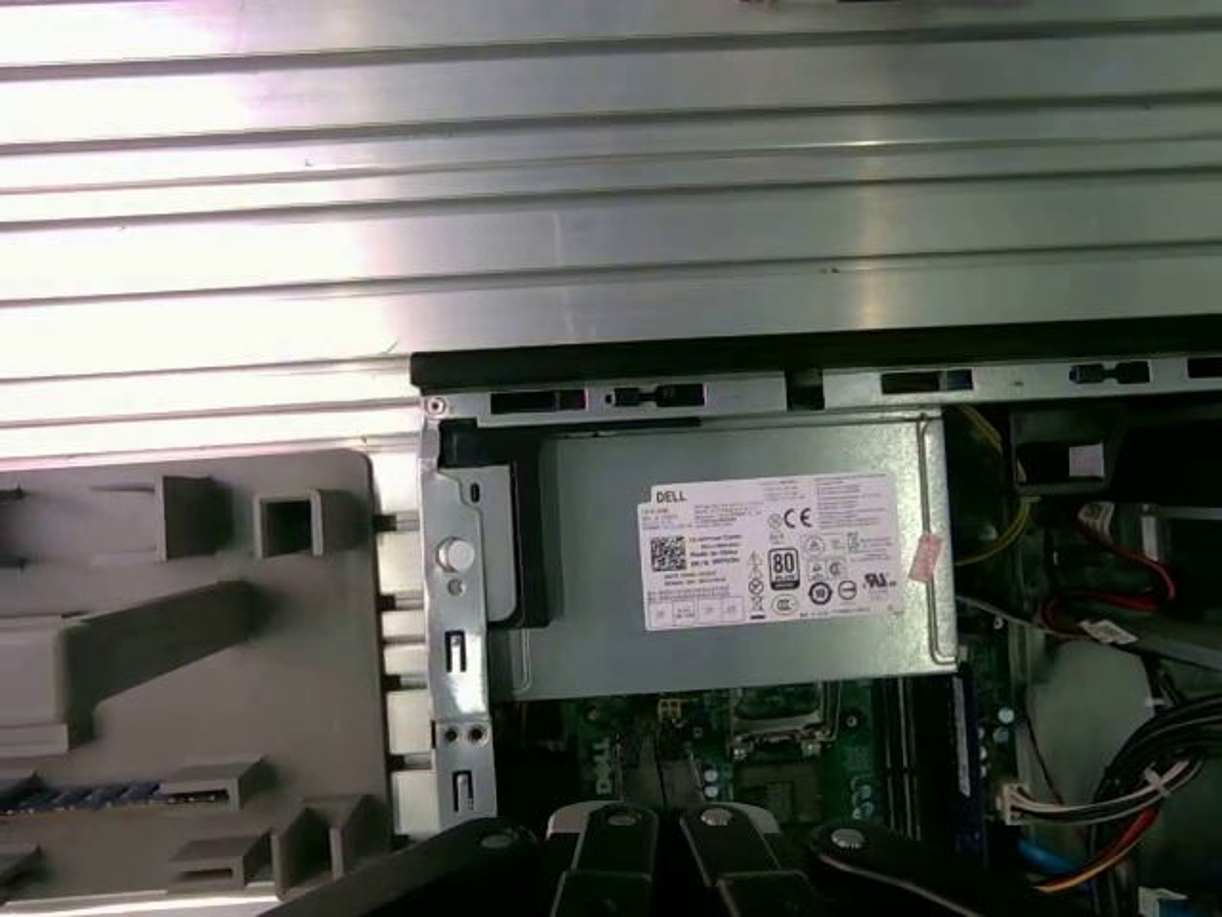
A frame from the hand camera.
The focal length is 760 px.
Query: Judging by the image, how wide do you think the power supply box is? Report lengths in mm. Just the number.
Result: 78
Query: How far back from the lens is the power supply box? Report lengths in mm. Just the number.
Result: 223
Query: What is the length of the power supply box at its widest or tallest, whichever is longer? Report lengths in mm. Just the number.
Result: 115
